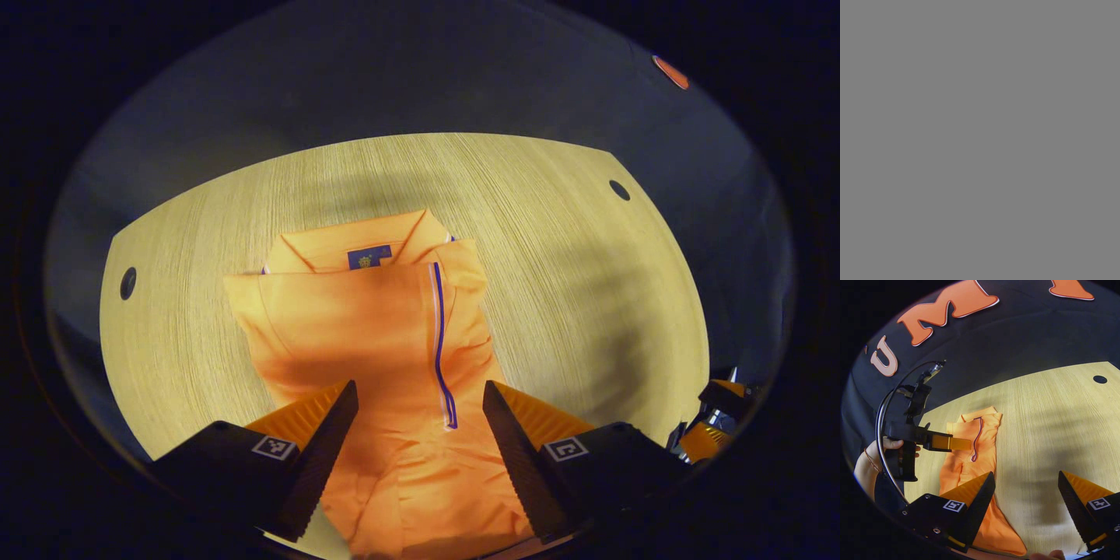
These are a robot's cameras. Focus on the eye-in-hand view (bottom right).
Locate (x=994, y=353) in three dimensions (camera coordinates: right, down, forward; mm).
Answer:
(32, -279, 405)

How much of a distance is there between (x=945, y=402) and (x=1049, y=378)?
0.557m

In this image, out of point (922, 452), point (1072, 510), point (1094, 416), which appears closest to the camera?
point (1072, 510)

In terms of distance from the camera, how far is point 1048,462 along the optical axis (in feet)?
0.721

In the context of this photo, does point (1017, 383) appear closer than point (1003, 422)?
No

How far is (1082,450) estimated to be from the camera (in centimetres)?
18.6

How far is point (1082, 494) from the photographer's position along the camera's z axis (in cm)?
6.0

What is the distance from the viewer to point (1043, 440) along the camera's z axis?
0.851 ft

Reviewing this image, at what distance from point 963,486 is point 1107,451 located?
0.276m

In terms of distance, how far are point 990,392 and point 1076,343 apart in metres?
0.422

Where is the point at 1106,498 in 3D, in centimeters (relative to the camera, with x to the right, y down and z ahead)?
(8.2, 6.8, 3.6)

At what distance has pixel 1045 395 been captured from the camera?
351mm

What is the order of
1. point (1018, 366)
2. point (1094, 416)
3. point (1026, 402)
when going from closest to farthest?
point (1094, 416)
point (1026, 402)
point (1018, 366)

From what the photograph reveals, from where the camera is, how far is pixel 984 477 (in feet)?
0.439

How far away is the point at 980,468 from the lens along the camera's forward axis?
29.7 cm

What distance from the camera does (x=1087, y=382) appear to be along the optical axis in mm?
281

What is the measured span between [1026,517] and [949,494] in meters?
0.198

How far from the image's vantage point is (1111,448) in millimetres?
141

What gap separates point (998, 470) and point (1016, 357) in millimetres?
439

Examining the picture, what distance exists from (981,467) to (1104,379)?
500 millimetres

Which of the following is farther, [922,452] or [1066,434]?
[922,452]

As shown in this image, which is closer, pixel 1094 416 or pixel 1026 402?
pixel 1094 416

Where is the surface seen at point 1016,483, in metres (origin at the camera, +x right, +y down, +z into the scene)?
(0.070, 0.158, 0.233)
